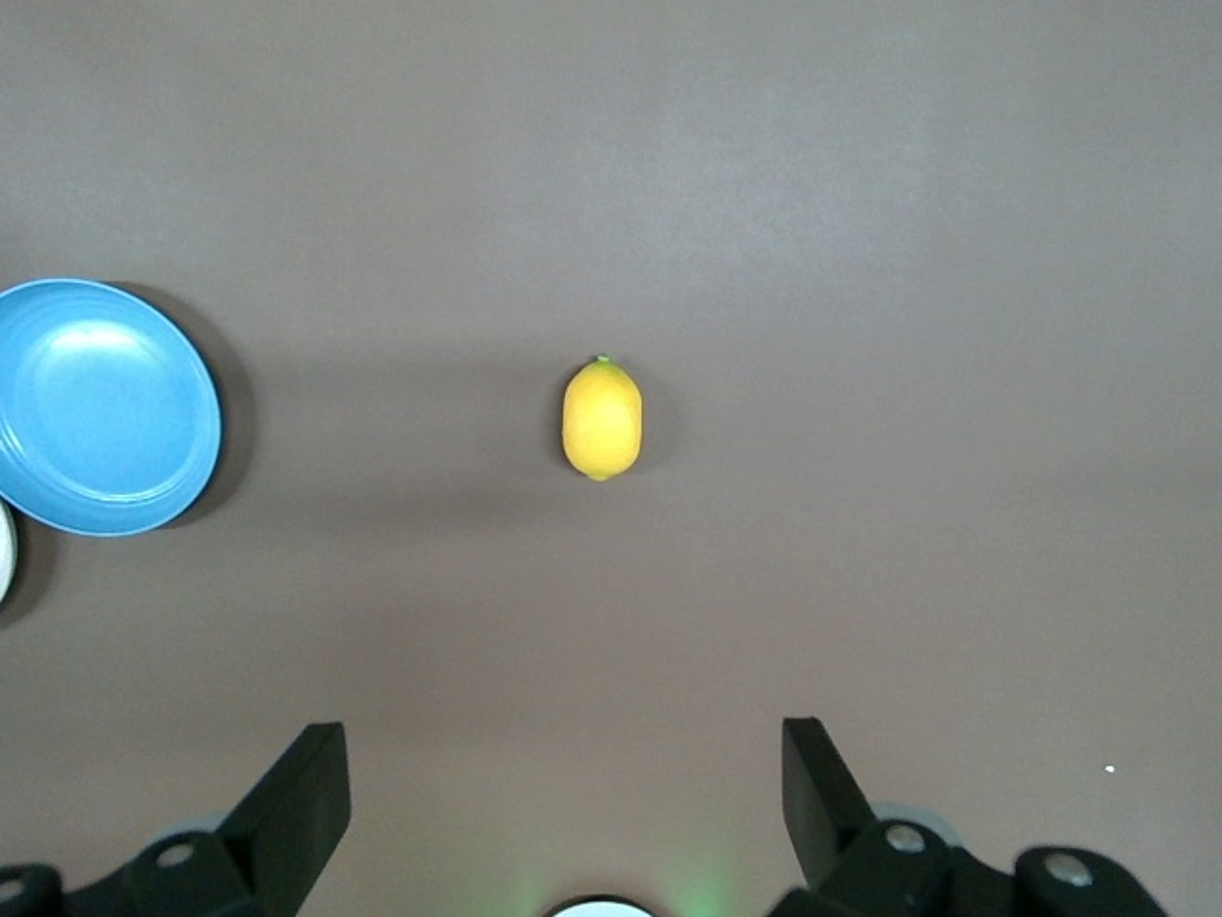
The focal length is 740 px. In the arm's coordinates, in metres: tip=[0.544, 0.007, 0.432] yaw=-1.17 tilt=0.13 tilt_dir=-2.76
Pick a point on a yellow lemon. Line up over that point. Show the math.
Yellow lemon: at (600, 396)
Spot straight below the gripper: (595, 419)
Offset right in the image ~ 0.004 m
Offset up in the image ~ 0.017 m
Image right, in the arm's axes = (cos(yaw), sin(yaw)) = (cos(-1.17), sin(-1.17)) = (0.390, -0.921)
Image up, in the arm's axes = (-sin(yaw), cos(yaw)) = (0.921, 0.390)
Move = offset right * image right + offset up * image up = 0.004 * (0.390, -0.921) + 0.017 * (0.921, 0.390) = (0.017, 0.003) m
New position = tip + move = (0.544, 0.007) + (0.017, 0.003) = (0.561, 0.010) m
Distance to move = sqrt(0.017**2 + 0.003**2) = 0.017 m
Lined up already (within 0.02 m)? 0.017 < 0.02, so yes
